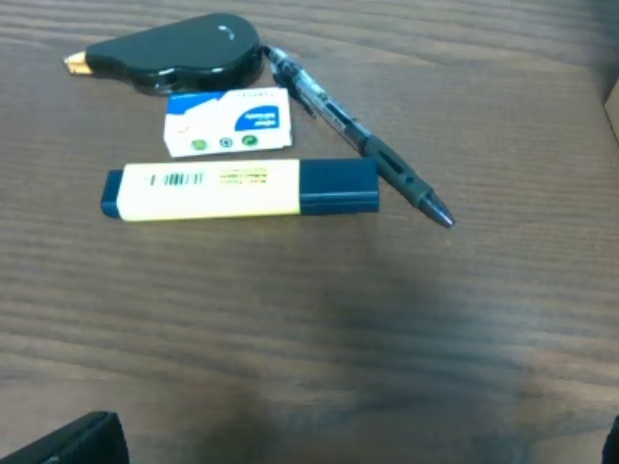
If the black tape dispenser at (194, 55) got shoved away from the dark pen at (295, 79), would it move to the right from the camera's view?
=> no
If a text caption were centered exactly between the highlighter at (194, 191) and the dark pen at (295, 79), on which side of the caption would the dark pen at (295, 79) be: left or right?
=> right
